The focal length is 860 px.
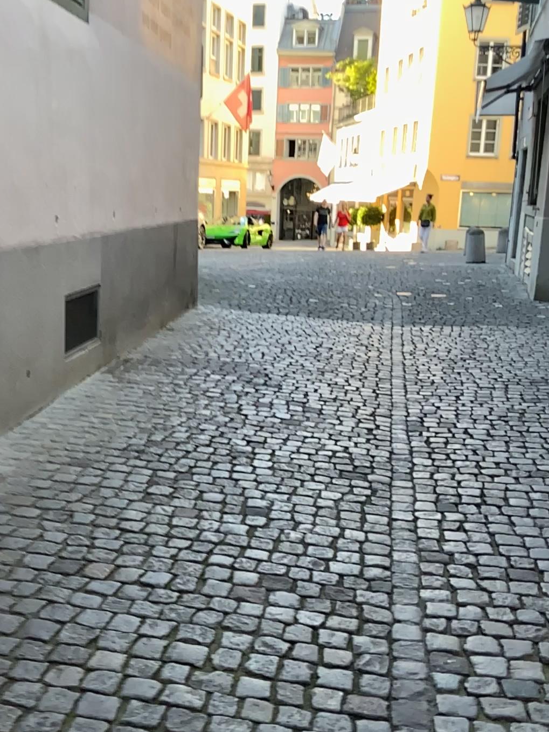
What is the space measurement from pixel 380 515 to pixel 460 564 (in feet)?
1.61

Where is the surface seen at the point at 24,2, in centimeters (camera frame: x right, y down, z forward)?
(-122, -177, 416)

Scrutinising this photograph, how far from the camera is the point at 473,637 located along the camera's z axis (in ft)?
8.15

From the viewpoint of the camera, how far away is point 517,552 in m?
3.10

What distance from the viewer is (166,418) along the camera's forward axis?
452 cm

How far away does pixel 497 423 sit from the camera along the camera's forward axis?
477cm

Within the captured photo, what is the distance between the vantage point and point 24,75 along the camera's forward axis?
414 cm

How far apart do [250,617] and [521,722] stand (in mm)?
806

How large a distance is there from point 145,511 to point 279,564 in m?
0.62

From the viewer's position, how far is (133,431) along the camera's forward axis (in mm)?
4258

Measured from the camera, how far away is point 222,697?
6.91ft

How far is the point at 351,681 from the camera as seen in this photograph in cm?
223

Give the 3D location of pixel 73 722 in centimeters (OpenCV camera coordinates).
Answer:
(-46, 82, 196)

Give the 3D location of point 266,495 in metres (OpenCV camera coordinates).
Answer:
(-0.03, 0.54, 3.53)

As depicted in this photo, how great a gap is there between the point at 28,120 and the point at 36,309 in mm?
985

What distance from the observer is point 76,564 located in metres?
2.75
